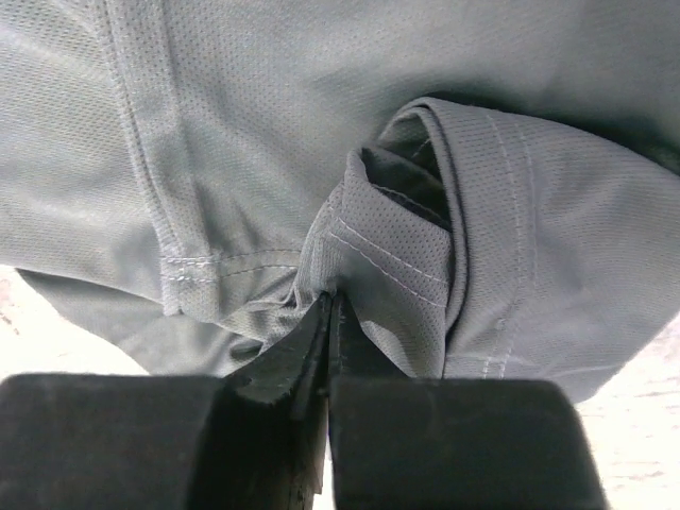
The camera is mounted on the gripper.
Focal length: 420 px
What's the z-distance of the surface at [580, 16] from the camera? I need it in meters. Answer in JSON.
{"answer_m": 0.103}
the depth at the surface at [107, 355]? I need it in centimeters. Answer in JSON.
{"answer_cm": 20.2}
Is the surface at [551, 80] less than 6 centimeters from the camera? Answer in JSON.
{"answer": false}
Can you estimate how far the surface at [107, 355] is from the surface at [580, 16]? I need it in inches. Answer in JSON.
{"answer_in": 9.0}
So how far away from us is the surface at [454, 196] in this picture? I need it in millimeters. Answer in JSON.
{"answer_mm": 111}
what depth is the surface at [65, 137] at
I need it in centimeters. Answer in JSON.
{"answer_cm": 13.1}
